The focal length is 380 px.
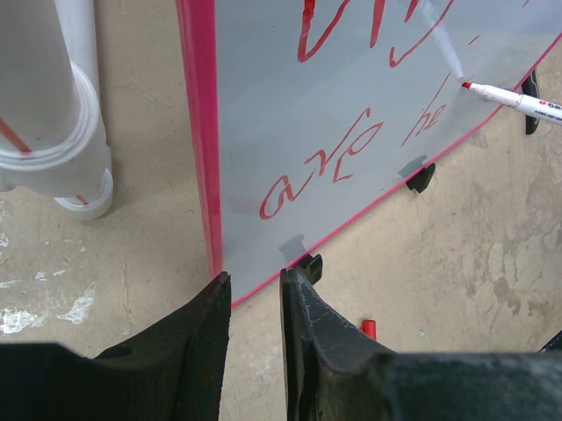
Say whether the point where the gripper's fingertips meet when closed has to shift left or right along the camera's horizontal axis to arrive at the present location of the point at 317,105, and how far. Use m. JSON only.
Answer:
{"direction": "right", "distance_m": 0.020}

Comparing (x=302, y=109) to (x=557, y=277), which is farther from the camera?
(x=557, y=277)

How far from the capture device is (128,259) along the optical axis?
26.7 cm

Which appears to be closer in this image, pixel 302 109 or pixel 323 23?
pixel 323 23

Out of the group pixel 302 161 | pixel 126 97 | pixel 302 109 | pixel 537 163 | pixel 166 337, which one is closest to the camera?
pixel 166 337

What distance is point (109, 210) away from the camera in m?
0.27

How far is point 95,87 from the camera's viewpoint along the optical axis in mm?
267

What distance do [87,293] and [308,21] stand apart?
0.24 meters

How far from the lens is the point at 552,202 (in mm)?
463

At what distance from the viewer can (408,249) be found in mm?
365

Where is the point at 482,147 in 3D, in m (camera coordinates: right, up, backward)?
(0.229, 0.071, -0.426)

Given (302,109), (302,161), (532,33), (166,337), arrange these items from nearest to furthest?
(166,337), (302,109), (302,161), (532,33)

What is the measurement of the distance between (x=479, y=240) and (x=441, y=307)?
91 millimetres

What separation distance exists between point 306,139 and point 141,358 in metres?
0.10

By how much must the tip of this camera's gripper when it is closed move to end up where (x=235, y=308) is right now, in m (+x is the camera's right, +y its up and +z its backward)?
(-0.027, -0.050, -0.144)

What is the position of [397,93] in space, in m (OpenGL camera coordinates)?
(0.051, 0.051, -0.165)

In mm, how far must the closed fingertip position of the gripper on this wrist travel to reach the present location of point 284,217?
48

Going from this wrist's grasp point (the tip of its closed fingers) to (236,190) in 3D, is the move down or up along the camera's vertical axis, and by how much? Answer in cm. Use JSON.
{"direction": "up", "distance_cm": 3.3}

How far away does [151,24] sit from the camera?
0.30 meters

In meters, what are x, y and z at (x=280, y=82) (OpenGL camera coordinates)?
(0.000, 0.035, -0.104)

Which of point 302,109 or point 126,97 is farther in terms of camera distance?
point 126,97

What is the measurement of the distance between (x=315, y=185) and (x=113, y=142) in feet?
0.55

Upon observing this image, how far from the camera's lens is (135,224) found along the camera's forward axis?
0.27 metres

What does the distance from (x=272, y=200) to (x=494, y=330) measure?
0.35m

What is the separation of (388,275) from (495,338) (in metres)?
0.15

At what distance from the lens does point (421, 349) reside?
1.168ft

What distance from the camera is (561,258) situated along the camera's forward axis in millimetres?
456
